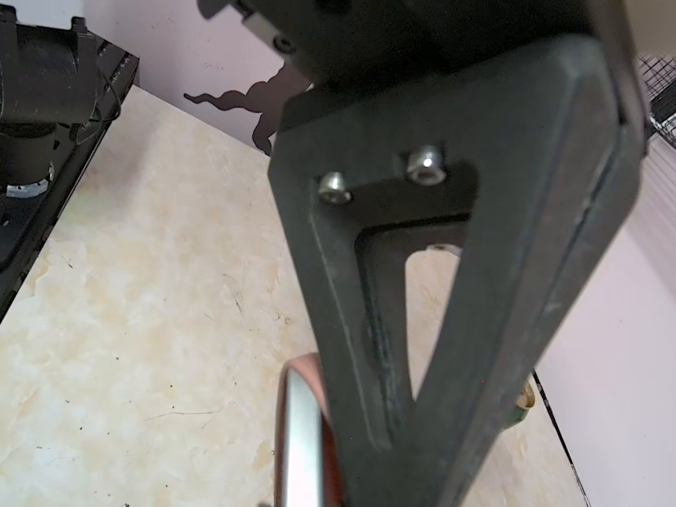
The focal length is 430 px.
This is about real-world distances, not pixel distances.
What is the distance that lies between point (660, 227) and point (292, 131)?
780mm

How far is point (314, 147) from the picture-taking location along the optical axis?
3.80 inches

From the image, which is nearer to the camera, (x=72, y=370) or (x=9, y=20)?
(x=9, y=20)

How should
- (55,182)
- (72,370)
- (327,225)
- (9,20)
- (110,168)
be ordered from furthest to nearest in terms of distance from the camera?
(110,168) → (55,182) → (72,370) → (9,20) → (327,225)

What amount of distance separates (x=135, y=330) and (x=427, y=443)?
34.3 cm

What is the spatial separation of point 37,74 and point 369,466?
0.337m

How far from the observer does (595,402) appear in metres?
0.665

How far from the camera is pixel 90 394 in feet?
0.995

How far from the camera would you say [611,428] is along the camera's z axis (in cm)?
63.6

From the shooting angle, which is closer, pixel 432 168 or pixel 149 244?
pixel 432 168

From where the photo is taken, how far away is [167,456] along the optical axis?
30.7 cm

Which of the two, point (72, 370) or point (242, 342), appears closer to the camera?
point (72, 370)

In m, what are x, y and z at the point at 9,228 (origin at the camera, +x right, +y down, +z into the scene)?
(-0.272, -0.019, 0.335)

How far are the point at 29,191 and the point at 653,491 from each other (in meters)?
0.786

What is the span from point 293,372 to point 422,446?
3.5 centimetres

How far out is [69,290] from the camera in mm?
345

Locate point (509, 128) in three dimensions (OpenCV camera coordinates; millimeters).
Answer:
(26, -18, 70)

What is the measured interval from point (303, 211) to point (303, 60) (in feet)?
0.096

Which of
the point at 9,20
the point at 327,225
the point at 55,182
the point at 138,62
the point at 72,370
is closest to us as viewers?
the point at 327,225

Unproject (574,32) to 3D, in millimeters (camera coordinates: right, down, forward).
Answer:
(34, -29, 67)

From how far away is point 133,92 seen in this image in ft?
1.873

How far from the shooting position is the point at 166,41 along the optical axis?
0.629m

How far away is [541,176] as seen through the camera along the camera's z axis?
0.066m
